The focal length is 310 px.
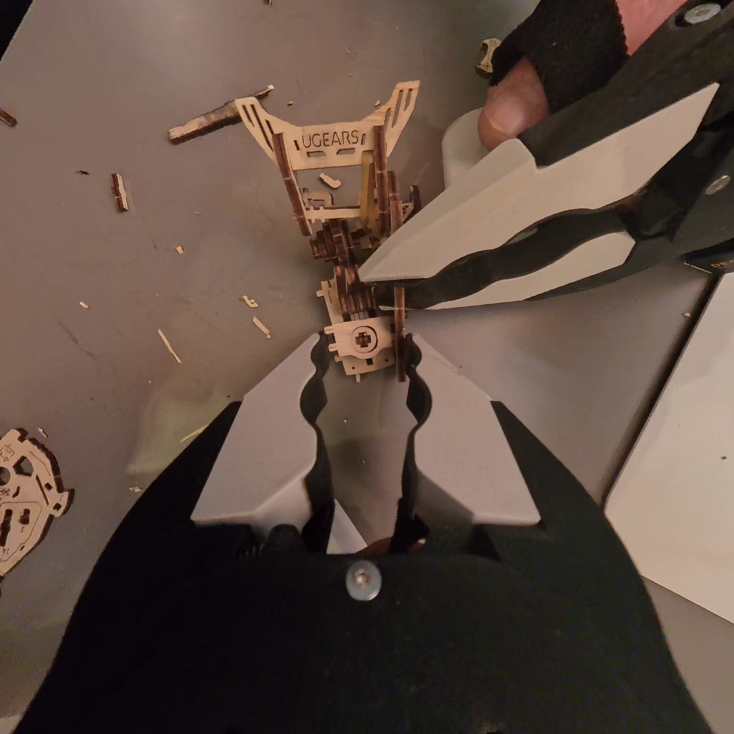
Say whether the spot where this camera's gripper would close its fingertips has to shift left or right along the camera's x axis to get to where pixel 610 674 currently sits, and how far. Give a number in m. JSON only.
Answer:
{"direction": "right", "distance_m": 0.031}

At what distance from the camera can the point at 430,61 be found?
0.542 feet

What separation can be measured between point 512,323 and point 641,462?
98mm

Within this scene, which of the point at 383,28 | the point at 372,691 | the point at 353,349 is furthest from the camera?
the point at 383,28

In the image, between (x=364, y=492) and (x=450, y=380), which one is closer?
(x=450, y=380)

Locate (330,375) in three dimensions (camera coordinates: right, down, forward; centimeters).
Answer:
(-2.0, 0.5, 16.4)

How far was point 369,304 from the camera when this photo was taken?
5.69 inches

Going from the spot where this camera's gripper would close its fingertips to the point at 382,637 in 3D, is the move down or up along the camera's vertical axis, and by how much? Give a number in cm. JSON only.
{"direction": "down", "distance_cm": 5.3}

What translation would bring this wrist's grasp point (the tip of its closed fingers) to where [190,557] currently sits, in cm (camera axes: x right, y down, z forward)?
(-3.2, 4.9, -9.7)

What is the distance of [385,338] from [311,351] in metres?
0.04

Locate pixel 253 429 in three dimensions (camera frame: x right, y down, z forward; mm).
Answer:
(-30, 17, 83)

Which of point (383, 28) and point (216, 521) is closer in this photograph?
point (216, 521)

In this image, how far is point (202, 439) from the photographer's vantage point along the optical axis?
80 millimetres

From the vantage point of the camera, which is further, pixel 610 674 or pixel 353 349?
pixel 353 349

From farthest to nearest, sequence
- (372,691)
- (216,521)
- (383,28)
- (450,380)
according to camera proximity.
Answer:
(383,28) → (450,380) → (216,521) → (372,691)

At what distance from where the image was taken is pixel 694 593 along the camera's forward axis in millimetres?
160

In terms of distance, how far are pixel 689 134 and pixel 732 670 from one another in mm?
259

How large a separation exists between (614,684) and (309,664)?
4.0cm

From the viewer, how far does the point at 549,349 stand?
165 mm

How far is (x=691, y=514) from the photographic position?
0.526 ft

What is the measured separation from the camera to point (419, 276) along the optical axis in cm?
11.3

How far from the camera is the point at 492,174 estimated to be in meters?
0.09

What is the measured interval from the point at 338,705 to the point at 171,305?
0.18 metres

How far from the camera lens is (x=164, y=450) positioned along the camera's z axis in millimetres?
162

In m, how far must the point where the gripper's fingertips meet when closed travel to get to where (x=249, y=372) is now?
0.07

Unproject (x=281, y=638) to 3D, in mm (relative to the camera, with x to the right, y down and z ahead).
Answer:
(-12, 38, 43)

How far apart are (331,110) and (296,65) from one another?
3.0cm
